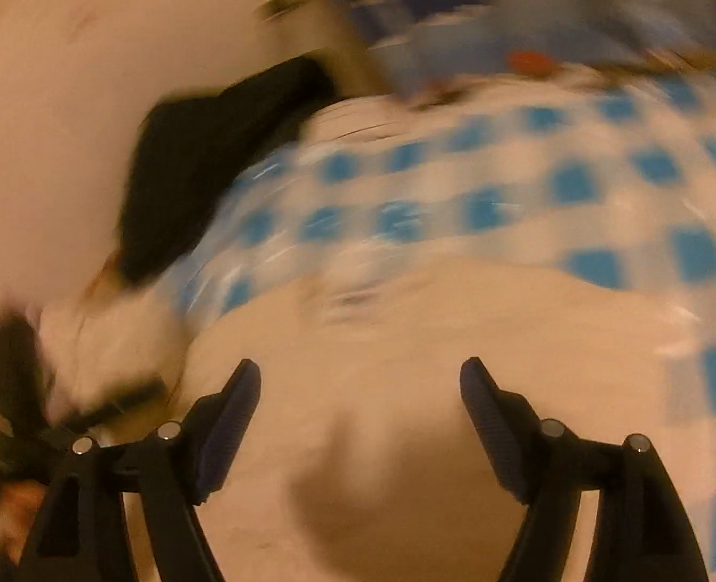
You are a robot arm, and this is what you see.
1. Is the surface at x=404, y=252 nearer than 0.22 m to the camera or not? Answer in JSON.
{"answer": false}
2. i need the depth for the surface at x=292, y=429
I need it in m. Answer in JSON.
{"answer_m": 0.265}
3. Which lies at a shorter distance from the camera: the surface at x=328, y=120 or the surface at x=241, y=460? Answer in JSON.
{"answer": "surface at x=241, y=460"}
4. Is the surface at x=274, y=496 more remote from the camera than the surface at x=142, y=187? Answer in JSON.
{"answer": false}
